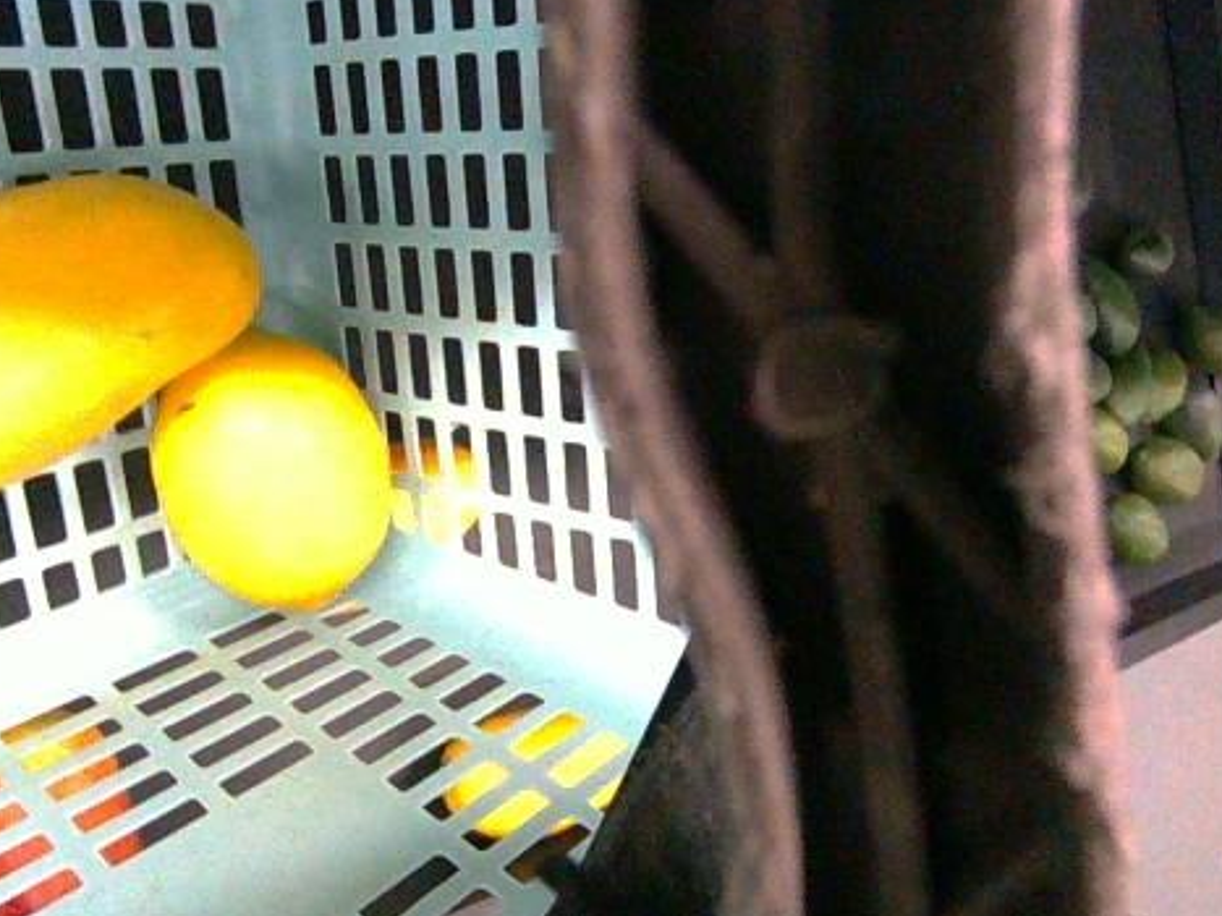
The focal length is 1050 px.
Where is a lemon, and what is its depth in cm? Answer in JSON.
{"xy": [276, 469], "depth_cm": 29.8}
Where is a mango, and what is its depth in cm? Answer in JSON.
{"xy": [19, 336], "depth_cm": 23.7}
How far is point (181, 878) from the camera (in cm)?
24.1
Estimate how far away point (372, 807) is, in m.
0.260
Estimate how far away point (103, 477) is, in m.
0.316
